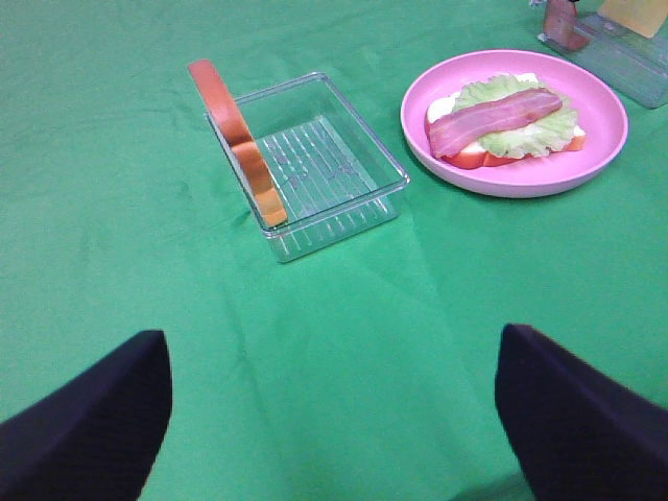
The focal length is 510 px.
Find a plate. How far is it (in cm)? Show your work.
Position in the image: (527, 177)
Opposite edges: (402, 123), (627, 123)
Apparent size = 627 − 402 = 225 px
Physical size ≈ 20.6 cm
Distance from the camera = focal length × physical size ÷ apparent size = 510 × 20.6 ÷ 225 = 46.7 cm
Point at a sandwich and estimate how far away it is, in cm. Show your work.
Position in the image: (506, 119)
Opposite edges: (427, 133), (571, 106)
Apparent size = √((571 − 427)² + (133 − 106)²) = 147 px
Physical size ≈ 14.1 cm
Distance from the camera = focal length × physical size ÷ apparent size = 510 × 14.1 ÷ 147 = 48.9 cm
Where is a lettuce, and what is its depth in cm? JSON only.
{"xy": [548, 135], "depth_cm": 48.8}
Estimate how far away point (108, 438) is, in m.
0.090
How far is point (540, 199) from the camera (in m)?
0.469
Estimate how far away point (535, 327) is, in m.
0.388
